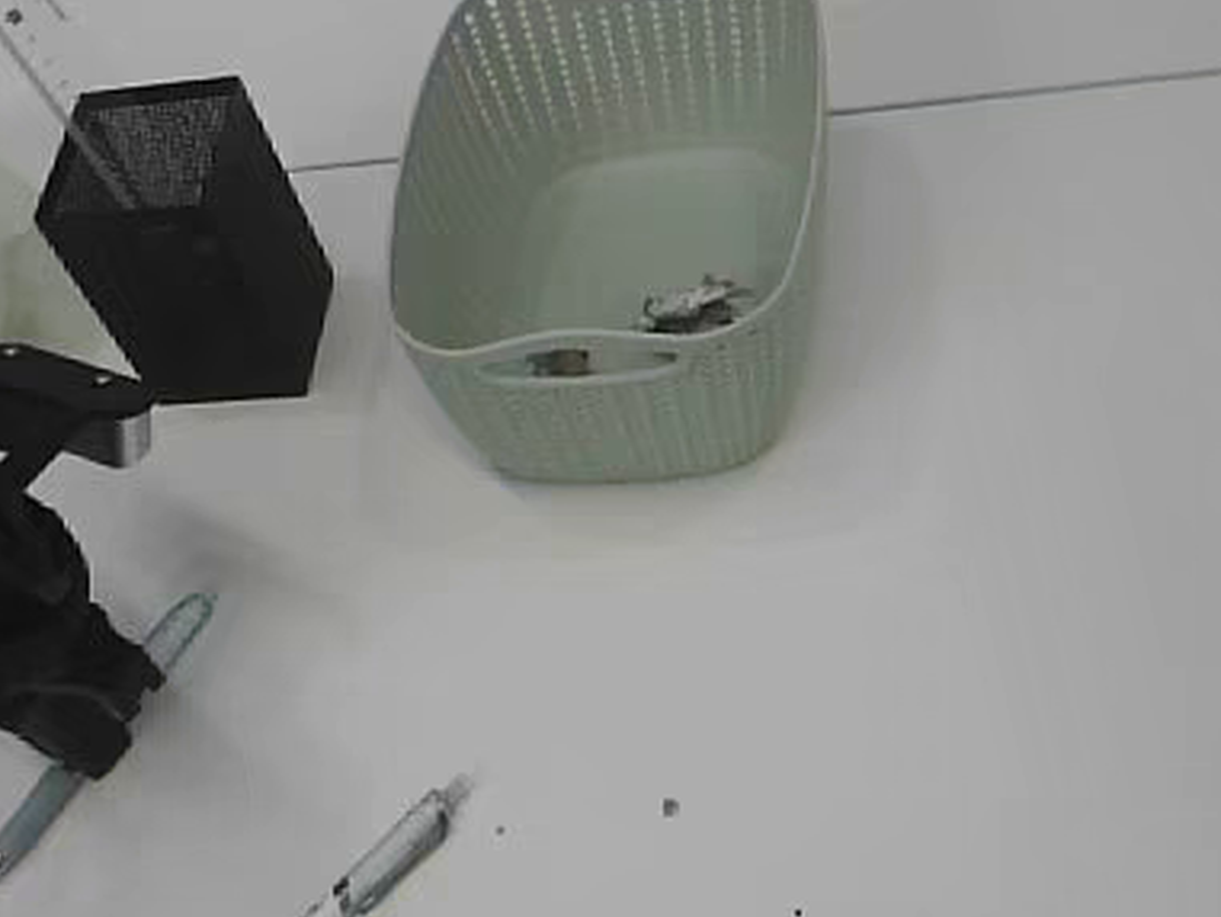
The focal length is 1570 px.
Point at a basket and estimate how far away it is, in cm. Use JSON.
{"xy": [610, 155], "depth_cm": 70.2}
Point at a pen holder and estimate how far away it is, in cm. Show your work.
Pixel: (171, 210)
Edges: (88, 297), (292, 196)
Size in the image = √((292 - 88)² + (297 - 196)²) = 228 px
Real size ≈ 9.4 cm
Distance from the camera = focal length · real size / size in the image = 1570 · 9.4 / 228 = 64.7 cm
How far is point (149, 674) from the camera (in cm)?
59.4
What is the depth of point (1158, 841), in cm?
49.6
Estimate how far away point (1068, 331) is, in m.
0.603
